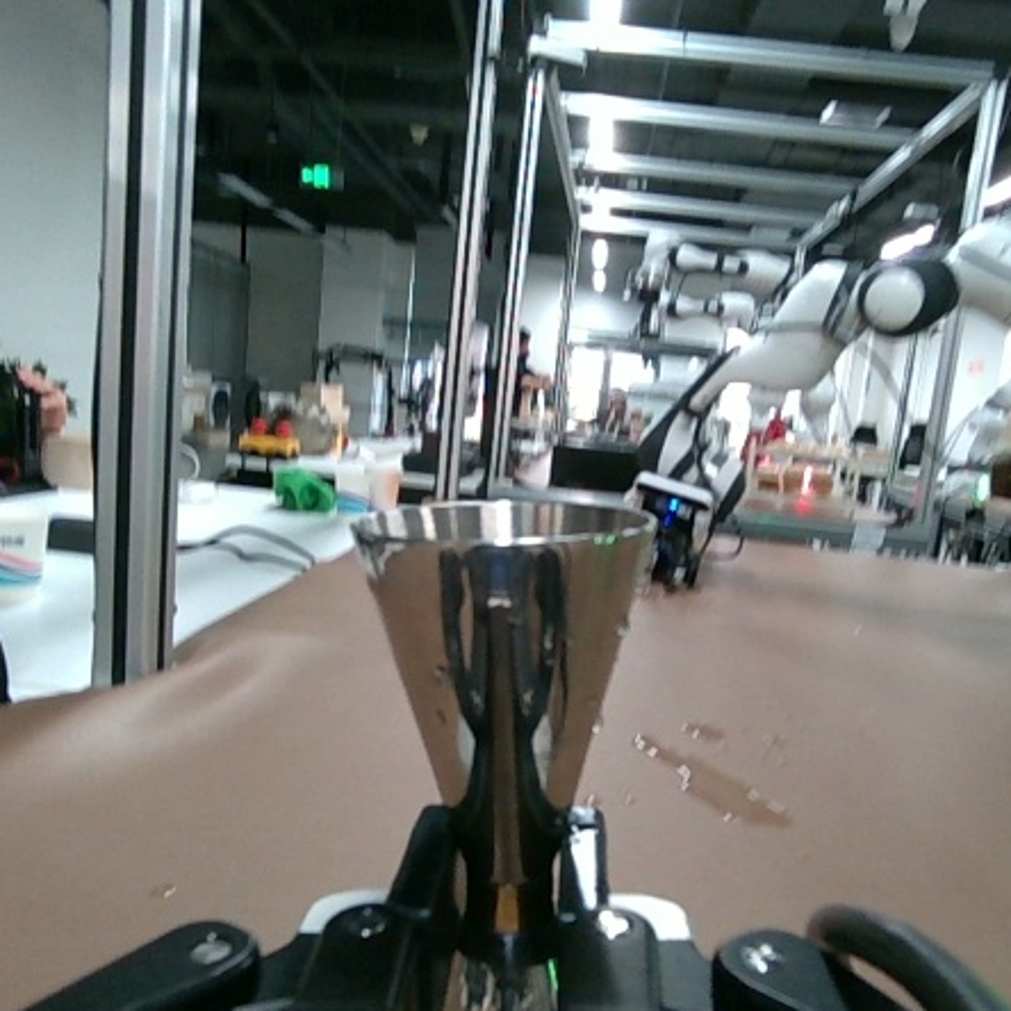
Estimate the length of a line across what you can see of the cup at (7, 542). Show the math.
True size ≈ 9.2 cm
Endpoints: (7, 506), (7, 602)
Apparent size = 602 - 506 = 96 px
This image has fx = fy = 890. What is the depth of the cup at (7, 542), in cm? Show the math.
Depth = focal length × true size / apparent size = 890 × 9.2 / 96 = 85.3 cm
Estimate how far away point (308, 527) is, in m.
1.433
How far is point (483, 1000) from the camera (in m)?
0.139
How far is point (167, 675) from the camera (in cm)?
63.6
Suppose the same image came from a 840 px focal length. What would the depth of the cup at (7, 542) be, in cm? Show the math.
Depth = focal length × true size / apparent size = 840 × 9.2 / 96 = 80.5 cm
